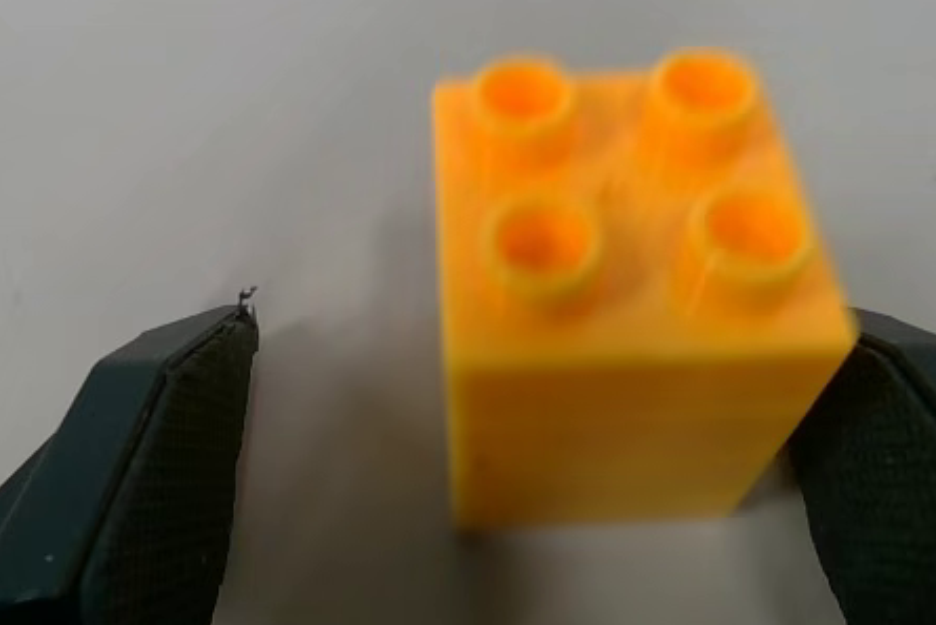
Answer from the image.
Looking at the picture, what's the actual width of the yellow-orange cube? Tell me briefly.
Just about 0.033 metres.
What's the distance from my viewpoint to the yellow-orange cube? Tell me briefly.
The yellow-orange cube sits about 0.069 metres away.
real length of the yellow-orange cube? Tell me briefly.
Around 0.047 metres, longest side.
